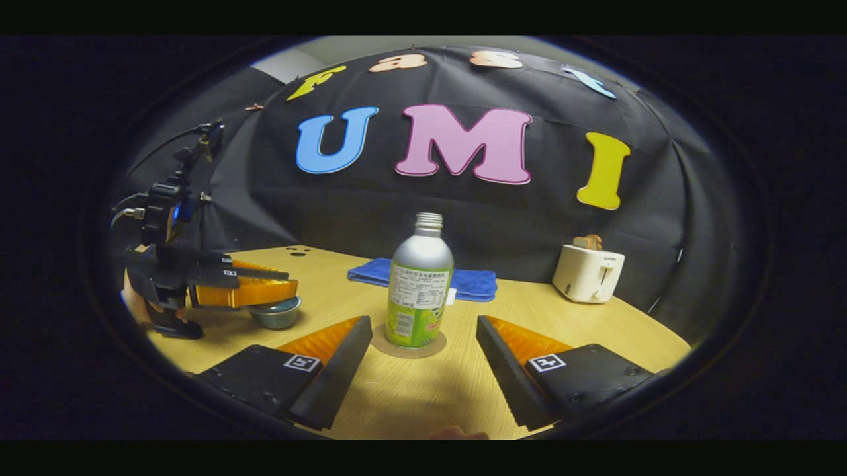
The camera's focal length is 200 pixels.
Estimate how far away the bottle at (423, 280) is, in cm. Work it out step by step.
Real size ~ 6.1 cm
Edges: (389, 276), (449, 284)
Size in the image = sqrt((449 - 389)**2 + (284 - 276)**2) = 61 px
Distance = focal length * real size / size in the image = 200 * 6.1 / 61 = 20.0 cm
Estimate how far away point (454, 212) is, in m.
0.53
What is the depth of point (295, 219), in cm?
60.8
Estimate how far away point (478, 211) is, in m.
0.51
